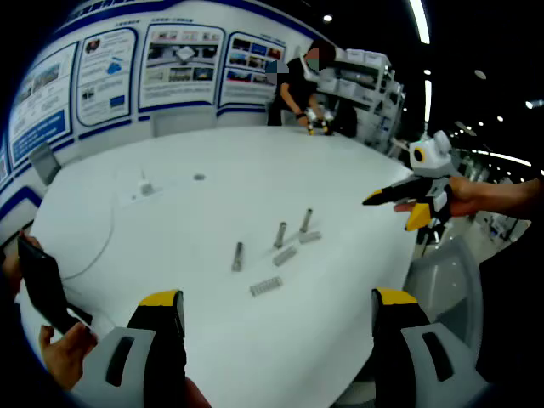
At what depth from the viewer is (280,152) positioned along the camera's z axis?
803 millimetres

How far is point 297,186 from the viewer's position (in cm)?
56.1

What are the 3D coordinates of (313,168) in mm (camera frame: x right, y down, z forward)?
(153, -159, 709)

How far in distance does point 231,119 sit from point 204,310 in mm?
2435

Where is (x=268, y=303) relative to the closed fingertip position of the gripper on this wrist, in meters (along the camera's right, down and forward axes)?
(-0.014, 0.087, 0.132)

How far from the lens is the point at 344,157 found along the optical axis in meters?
0.956

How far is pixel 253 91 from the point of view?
2.108 m

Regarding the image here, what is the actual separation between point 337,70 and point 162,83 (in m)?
3.246

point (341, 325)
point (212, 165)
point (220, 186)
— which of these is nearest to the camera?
point (341, 325)

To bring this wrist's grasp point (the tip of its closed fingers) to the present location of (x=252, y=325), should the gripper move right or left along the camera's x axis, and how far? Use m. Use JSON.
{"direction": "left", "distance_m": 0.035}

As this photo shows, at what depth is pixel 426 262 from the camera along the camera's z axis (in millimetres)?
318

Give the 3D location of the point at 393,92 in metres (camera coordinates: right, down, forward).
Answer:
(2.111, -2.061, 2.195)

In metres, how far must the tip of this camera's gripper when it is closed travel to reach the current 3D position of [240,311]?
0.156

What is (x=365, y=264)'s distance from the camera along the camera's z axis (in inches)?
13.35

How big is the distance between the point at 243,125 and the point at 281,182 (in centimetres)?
215.2

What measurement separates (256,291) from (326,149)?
3.179 feet

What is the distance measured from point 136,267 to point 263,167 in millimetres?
516

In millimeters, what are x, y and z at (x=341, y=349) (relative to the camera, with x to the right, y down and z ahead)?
(97, 209, 192)

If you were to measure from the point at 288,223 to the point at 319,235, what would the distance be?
7.5 centimetres

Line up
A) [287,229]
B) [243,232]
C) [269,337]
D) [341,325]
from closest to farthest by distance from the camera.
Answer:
[269,337], [341,325], [243,232], [287,229]

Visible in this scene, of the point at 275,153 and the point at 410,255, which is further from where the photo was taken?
the point at 275,153

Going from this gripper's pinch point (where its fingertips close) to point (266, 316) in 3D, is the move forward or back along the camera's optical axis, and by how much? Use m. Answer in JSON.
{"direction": "forward", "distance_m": 0.114}

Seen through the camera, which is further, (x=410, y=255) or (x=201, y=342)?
(x=410, y=255)

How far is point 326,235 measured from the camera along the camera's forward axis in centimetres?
39.9

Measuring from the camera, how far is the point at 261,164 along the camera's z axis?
650 mm

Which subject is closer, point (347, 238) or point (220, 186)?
point (347, 238)

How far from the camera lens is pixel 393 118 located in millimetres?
2406
